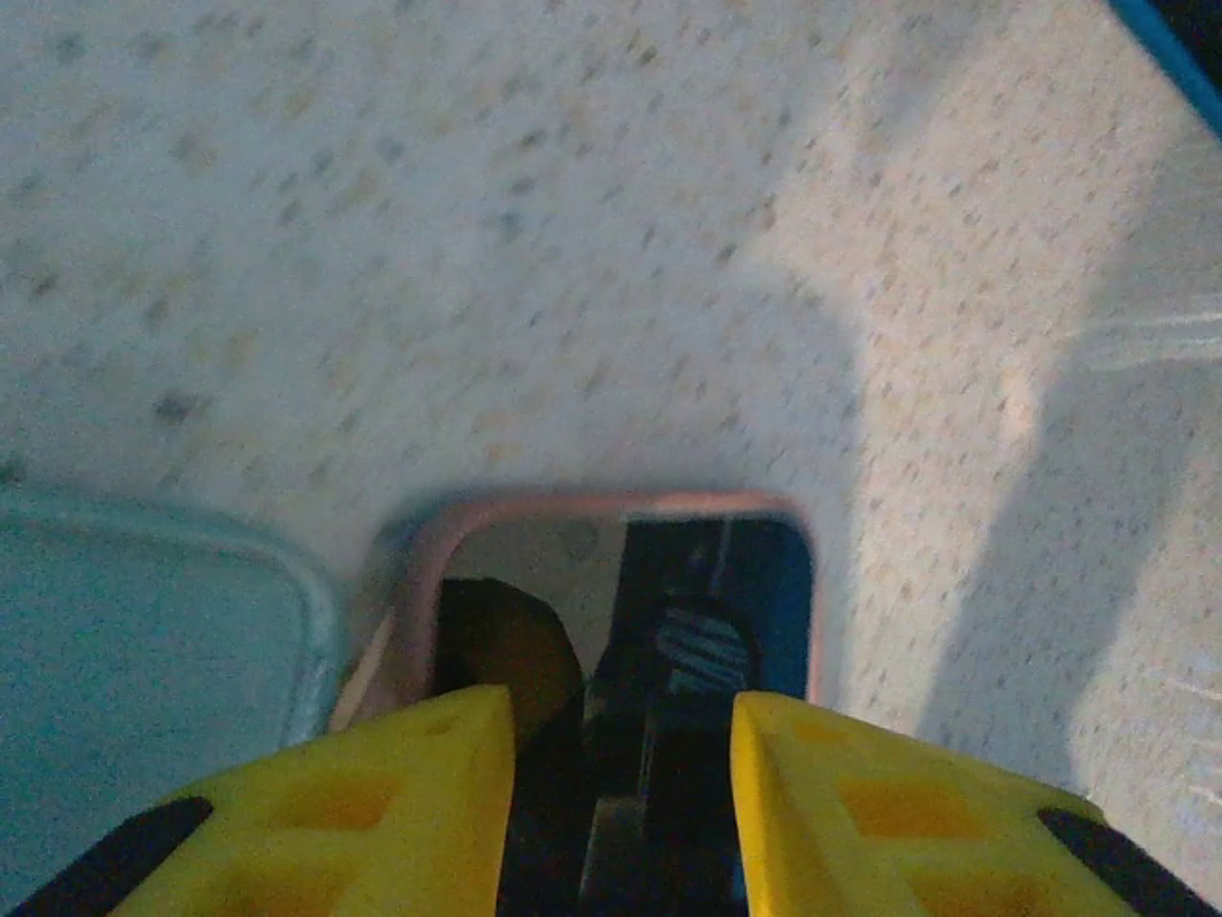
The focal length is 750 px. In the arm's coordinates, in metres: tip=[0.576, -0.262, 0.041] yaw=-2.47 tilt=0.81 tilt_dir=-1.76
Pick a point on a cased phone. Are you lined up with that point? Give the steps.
Cased phone: at (716, 575)
Where the gripper would land, going straight down: (565, 705)
Gap right in the picture ≈ 0.026 m
Gap up in the picture ≈ 0.016 m
Picture right, in the arm's axes = (cos(yaw), sin(yaw)) = (cos(-2.47), sin(-2.47)) = (-0.783, -0.622)
Picture up, in the arm's axes = (-sin(yaw), cos(yaw)) = (0.622, -0.783)
Move = gap right * picture right + gap up * picture up = 0.026 * (-0.783, -0.622) + 0.016 * (0.622, -0.783) = (-0.010, -0.029) m
Goal = tip + move = (0.576, -0.262) + (-0.010, -0.029) = (0.566, -0.291) m
Length of the move = sqrt((-0.010)^2 + (-0.029)^2) = 0.031 m
Lined up (within 0.02 m)? 0.031 >= 0.02, so no
